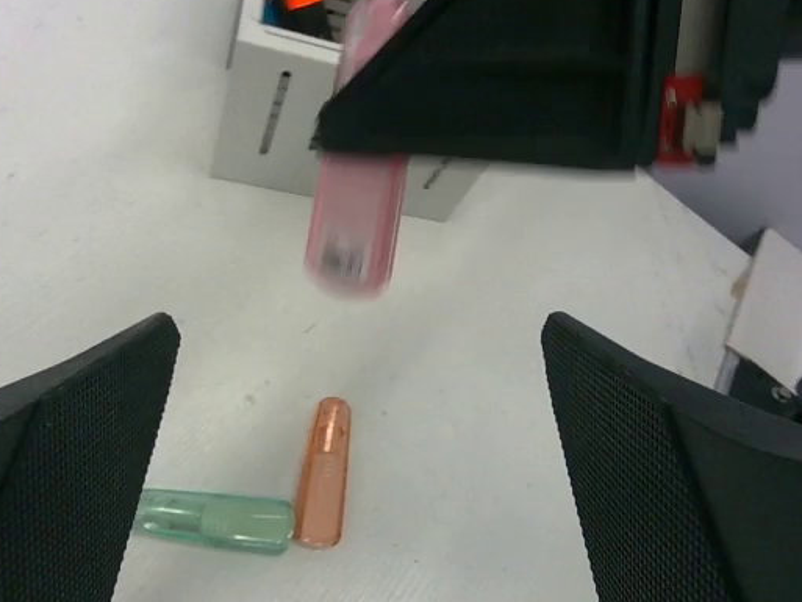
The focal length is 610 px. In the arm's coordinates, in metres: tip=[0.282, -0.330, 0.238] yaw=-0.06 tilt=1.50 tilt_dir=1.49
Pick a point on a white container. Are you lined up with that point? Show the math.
White container: pixel (269, 111)
Where the gripper would land, going straight down: (230, 552)
Gap right in the picture ≈ -0.024 m (as if seen from straight overhead; perspective puts the point's pixel right of the landing spot)
Gap up in the picture ≈ 0.242 m
Picture right, in the arm's axes = (cos(yaw), sin(yaw)) = (cos(-0.06), sin(-0.06)) = (0.998, -0.060)
Picture up, in the arm's axes = (-sin(yaw), cos(yaw)) = (0.060, 0.998)
Move = gap right × picture right + gap up × picture up = -0.024 × (0.998, -0.060) + 0.242 × (0.060, 0.998) = (-0.009, 0.243) m
Goal = tip + move = (0.282, -0.330) + (-0.009, 0.243) = (0.273, -0.087) m
Length of the move = √((-0.009)² + 0.243²) = 0.243 m
Lined up (within 0.02 m)? 0.243 ≥ 0.02, so no
